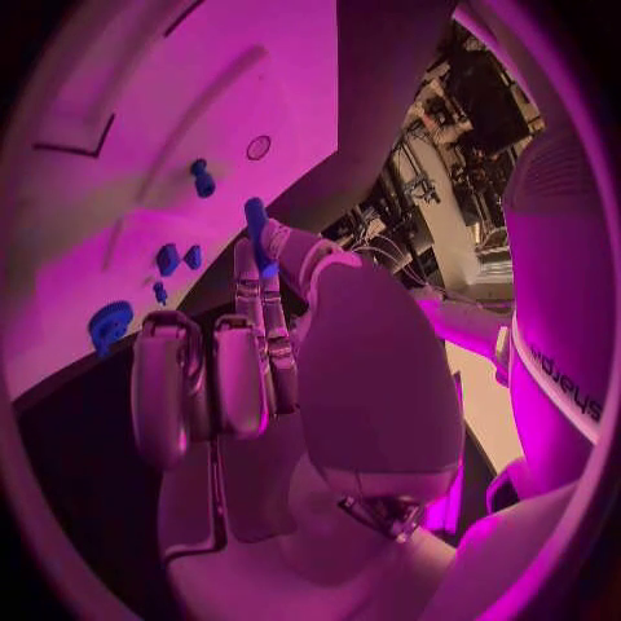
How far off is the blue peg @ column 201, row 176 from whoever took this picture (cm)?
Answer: About 9.1 cm.
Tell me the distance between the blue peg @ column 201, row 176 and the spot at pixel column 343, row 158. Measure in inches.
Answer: Best guess: 8.8 in.
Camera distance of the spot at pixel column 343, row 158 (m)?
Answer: About 0.230 m.
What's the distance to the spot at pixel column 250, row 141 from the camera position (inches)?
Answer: That's 4.2 in.
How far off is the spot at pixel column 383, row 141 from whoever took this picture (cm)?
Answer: 23.5 cm, roughly.
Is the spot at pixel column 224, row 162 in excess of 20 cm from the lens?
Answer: No.
